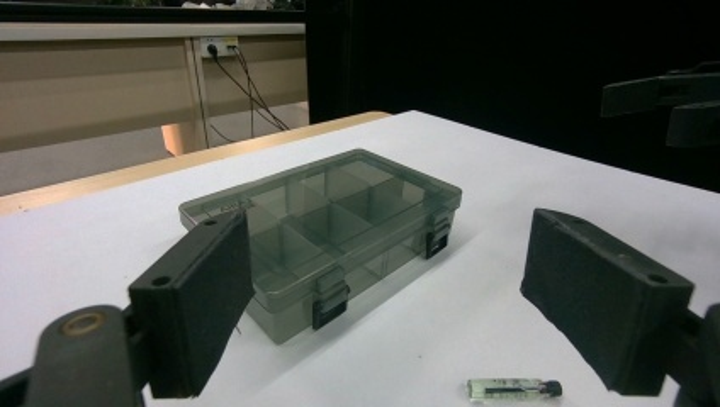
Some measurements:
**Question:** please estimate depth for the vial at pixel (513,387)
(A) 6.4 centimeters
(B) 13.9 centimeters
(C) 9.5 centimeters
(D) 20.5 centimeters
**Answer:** D

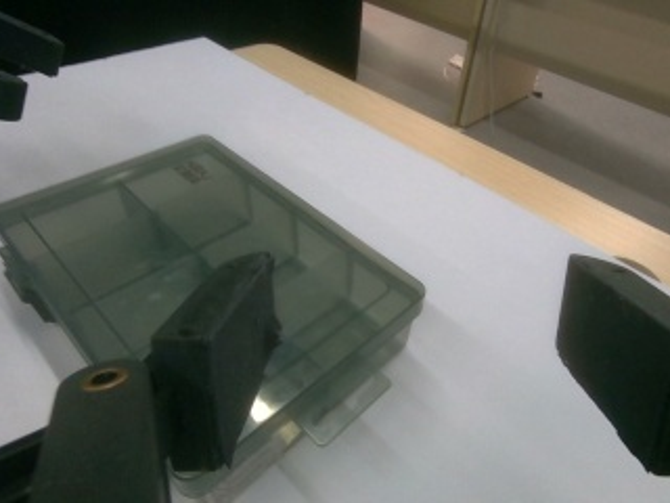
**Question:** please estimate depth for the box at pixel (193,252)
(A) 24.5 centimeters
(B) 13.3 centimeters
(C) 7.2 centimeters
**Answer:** A

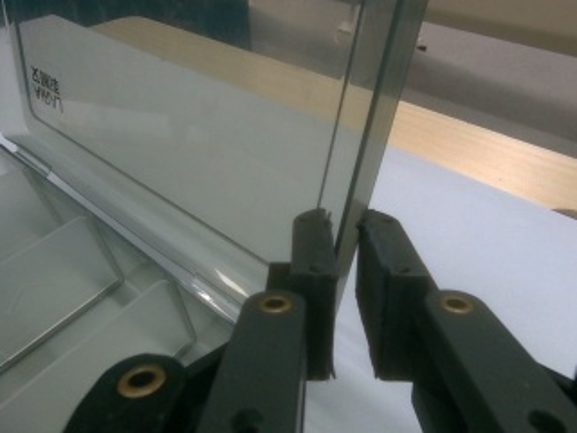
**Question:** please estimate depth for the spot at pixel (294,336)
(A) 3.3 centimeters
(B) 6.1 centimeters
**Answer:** B

